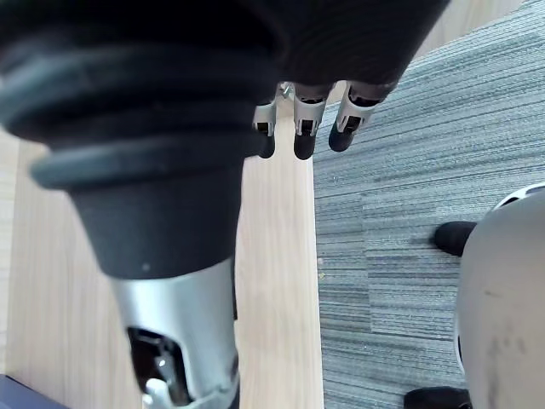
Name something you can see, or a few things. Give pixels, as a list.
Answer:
- open wooden door (272, 280)

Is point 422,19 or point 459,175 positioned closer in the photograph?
point 422,19

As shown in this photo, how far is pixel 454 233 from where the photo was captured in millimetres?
493

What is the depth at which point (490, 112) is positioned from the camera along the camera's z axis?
506 millimetres

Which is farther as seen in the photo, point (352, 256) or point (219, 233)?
point (352, 256)

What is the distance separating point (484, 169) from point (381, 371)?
46.8 cm

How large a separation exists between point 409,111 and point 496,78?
0.542 feet

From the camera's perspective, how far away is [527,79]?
0.479 m

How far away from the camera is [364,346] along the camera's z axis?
574mm

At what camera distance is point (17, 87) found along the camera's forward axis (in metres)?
0.044

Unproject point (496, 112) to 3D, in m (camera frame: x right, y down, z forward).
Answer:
(0.461, -0.204, 0.501)

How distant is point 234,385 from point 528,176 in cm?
64.4

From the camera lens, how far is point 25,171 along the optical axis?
438 millimetres

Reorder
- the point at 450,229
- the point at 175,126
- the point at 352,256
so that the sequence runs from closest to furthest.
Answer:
the point at 175,126 < the point at 450,229 < the point at 352,256

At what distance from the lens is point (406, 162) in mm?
575

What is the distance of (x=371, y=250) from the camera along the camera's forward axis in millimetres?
592

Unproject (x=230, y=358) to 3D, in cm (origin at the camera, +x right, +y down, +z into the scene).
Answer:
(-0.9, 3.8, 6.8)

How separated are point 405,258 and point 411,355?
0.199 meters
